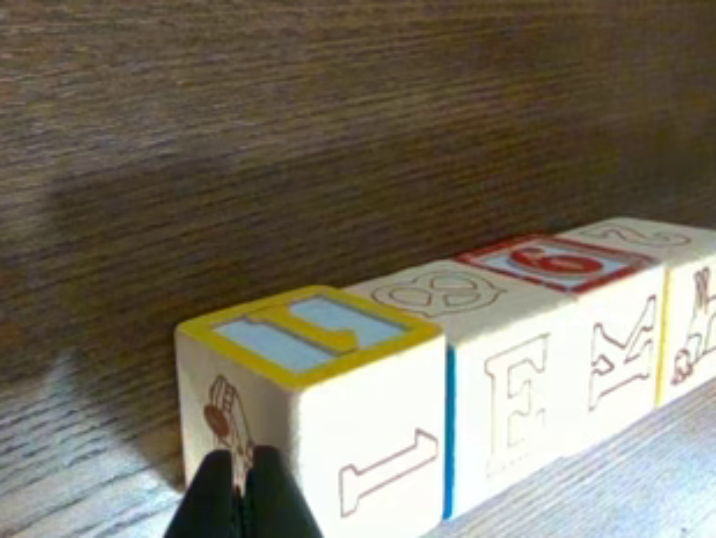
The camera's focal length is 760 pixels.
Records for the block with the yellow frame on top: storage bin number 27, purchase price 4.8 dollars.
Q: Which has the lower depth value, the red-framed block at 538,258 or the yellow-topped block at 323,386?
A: The yellow-topped block.
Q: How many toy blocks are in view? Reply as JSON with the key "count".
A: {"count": 4}
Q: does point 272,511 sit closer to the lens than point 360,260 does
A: Yes.
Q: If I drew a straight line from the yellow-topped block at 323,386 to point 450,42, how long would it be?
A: ~78 millimeters.
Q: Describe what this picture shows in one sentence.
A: A row of wooden toy blocks with letters, numbers and pictures on them sits on a dark wood-grain surface, with the dark tips of a gripper at the bottom edge.
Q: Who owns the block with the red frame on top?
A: Can't tell from the photo.
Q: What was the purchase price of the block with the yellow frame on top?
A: Its purchase price was 4.8 dollars.
